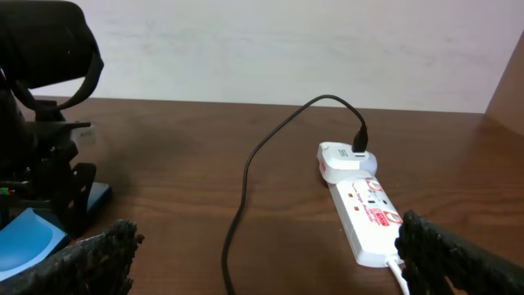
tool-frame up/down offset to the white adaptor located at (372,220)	down: 12 cm
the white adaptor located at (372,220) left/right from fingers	right: 12 cm
